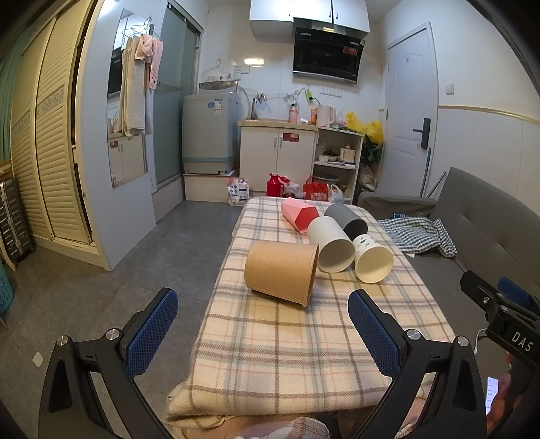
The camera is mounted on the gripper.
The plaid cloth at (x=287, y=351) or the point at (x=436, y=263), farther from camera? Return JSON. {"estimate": "point at (x=436, y=263)"}
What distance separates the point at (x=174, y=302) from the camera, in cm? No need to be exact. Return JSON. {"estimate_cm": 10}
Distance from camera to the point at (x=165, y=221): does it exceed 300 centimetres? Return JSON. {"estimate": false}
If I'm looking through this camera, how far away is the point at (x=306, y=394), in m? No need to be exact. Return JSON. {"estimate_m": 0.16}
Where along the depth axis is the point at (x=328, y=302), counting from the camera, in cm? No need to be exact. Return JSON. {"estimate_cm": 29}
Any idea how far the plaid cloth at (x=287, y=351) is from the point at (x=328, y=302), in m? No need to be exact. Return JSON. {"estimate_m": 0.11}
